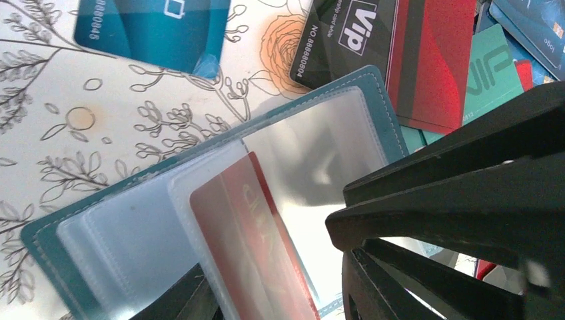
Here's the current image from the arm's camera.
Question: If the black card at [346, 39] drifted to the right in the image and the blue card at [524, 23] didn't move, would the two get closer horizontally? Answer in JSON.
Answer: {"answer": "yes"}

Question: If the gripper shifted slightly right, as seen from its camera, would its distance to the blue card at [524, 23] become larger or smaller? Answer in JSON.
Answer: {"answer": "smaller"}

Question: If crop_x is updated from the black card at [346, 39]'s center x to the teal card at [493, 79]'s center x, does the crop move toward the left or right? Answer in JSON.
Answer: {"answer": "right"}

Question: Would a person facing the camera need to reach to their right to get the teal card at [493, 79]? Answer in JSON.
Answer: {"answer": "no"}

